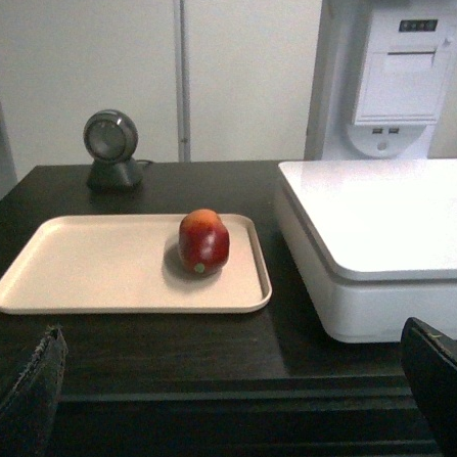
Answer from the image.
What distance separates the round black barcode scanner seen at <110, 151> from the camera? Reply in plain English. It's 71.1 centimetres away.
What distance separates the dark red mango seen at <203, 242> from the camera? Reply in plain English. It's 45.7 centimetres away.
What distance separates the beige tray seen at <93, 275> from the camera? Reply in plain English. It's 49.0 centimetres away.
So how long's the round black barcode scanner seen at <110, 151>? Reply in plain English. Roughly 13.8 centimetres at its longest.
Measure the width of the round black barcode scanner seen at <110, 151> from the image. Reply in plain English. It measures about 8.1 centimetres.
